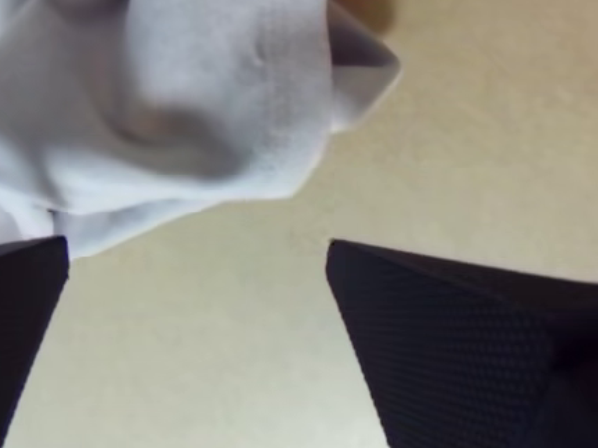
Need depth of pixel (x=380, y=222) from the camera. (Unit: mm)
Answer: 169
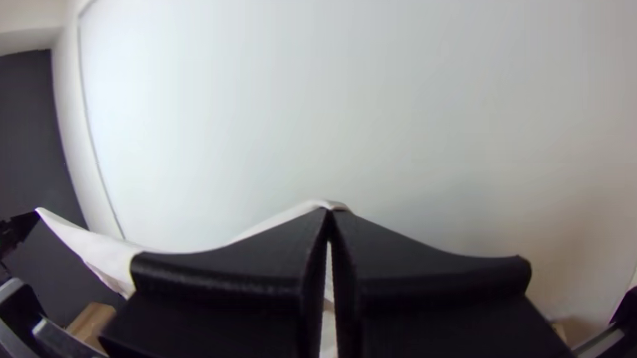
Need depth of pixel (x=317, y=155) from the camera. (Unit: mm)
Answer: 554
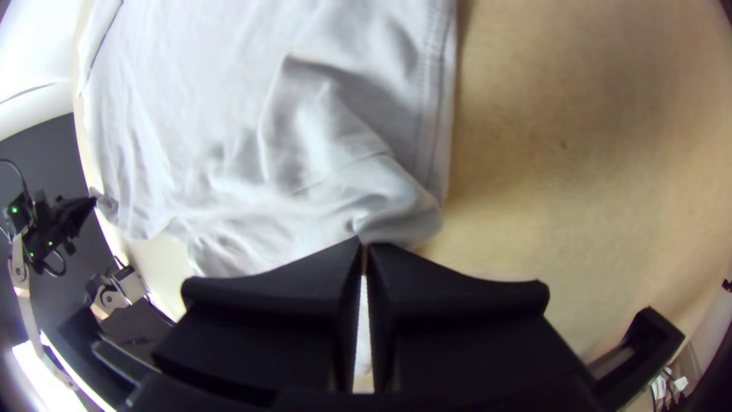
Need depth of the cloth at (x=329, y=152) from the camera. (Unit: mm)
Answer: 109
